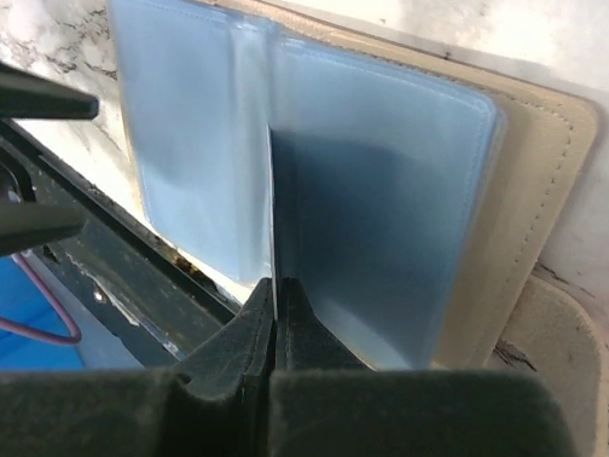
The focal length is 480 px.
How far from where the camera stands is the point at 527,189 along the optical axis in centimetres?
9.9

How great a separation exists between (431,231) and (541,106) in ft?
0.120

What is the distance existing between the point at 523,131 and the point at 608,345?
0.051 meters

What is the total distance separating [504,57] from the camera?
9.1 centimetres

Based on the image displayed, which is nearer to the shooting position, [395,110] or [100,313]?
[395,110]

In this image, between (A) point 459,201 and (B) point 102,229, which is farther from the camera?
(B) point 102,229

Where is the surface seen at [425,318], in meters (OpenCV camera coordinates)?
(0.033, 0.024, 0.127)

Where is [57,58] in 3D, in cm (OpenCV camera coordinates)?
(-11.7, -8.1, 22.2)

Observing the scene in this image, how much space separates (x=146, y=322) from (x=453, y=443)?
303 mm

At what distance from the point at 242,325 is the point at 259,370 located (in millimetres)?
24

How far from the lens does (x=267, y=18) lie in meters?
0.123

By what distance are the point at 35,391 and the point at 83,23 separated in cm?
19.8

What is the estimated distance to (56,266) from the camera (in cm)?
39.2

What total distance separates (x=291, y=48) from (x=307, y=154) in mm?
27

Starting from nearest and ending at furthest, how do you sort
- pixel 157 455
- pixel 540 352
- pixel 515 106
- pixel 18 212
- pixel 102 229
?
1. pixel 157 455
2. pixel 515 106
3. pixel 540 352
4. pixel 18 212
5. pixel 102 229

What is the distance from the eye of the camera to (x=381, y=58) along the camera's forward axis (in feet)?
0.352

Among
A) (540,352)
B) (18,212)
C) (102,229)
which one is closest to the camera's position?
(540,352)

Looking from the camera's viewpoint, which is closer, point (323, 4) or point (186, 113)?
point (323, 4)

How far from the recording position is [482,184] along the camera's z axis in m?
0.102

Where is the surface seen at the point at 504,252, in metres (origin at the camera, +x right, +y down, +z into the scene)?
(0.046, 0.005, 0.109)

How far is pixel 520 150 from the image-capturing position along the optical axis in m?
0.096

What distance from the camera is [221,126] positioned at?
14.7 cm

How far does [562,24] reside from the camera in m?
0.082
